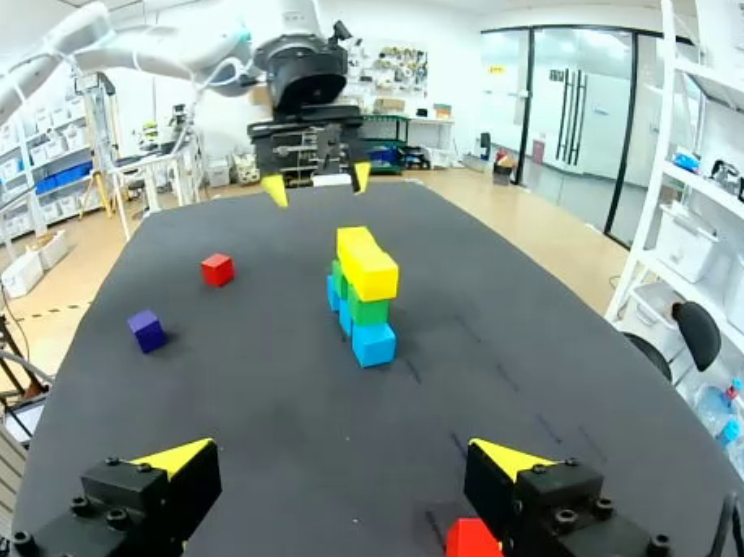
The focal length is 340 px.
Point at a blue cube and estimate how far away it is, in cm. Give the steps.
Location: (371, 340)
Endpoints: (372, 325), (376, 363)
Apparent span = √((376 - 372)² + (363 - 325)²) = 38 px
Real span ≈ 3.5 cm
Distance from the camera = focal length × real span / apparent span = 340 × 3.5 / 38 = 31.3 cm
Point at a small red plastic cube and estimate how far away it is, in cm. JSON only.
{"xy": [471, 548], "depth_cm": 15.3}
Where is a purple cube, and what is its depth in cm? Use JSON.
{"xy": [143, 323], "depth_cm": 30.4}
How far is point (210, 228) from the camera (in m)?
0.578
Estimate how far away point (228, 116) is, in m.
3.336
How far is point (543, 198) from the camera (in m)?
3.621
